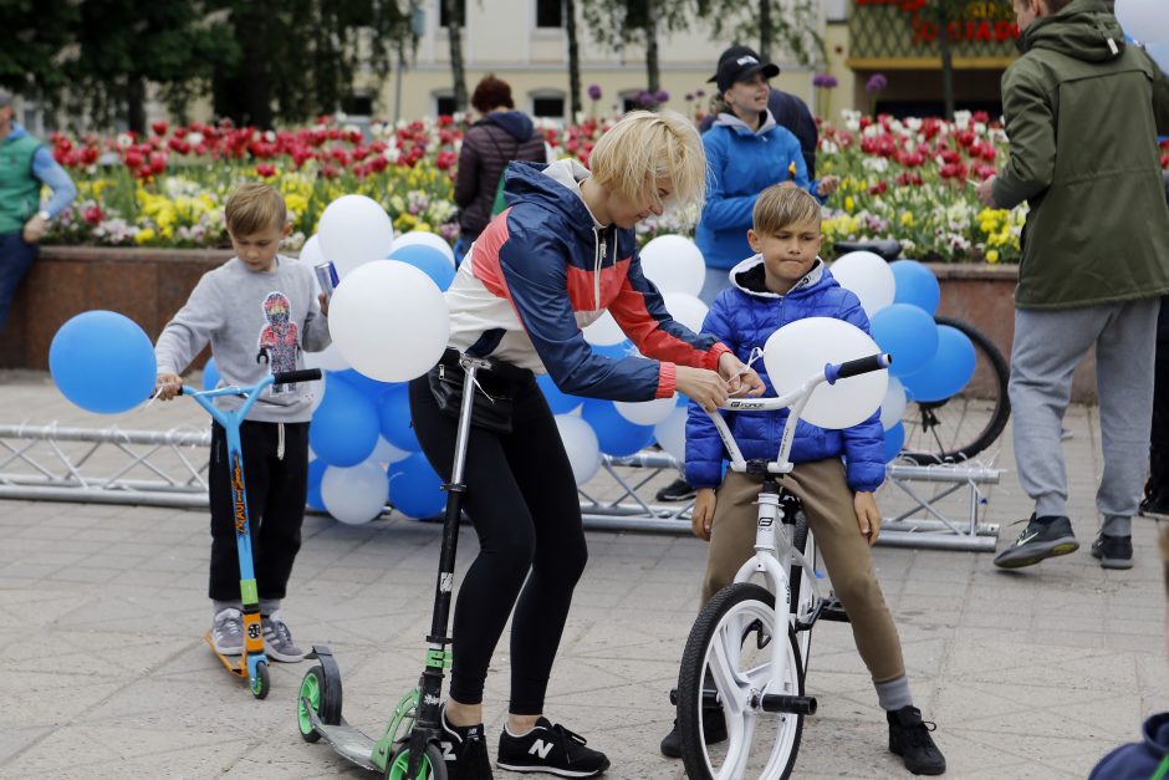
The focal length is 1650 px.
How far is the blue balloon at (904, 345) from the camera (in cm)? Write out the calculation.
Edge pixels: (892, 304), (923, 367)
Real size ≈ 26.5 cm
Size in pixels = √((923 - 892)² + (367 - 304)²) = 70 px
Depth = focal length · real size / size in pixels = 1650 · 26.5 / 70 = 624.6 cm
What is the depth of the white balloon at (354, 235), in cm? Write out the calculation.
Edge pixels: (344, 195), (344, 277)
Real size ≈ 31.7 cm
Size in pixels = 277 - 195 = 82 px
Depth = focal length · real size / size in pixels = 1650 · 31.7 / 82 = 637.9 cm
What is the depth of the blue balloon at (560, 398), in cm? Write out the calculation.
Edge pixels: (536, 377), (581, 406)
Real size ≈ 20.6 cm
Size in pixels = √((581 - 536)² + (406 - 377)²) = 54 px
Depth = focal length · real size / size in pixels = 1650 · 20.6 / 54 = 629.4 cm
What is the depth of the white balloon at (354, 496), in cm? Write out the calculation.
Edge pixels: (320, 492), (388, 492)
Real size ≈ 27.4 cm
Size in pixels = 388 - 320 = 68 px
Depth = focal length · real size / size in pixels = 1650 · 27.4 / 68 = 664.9 cm
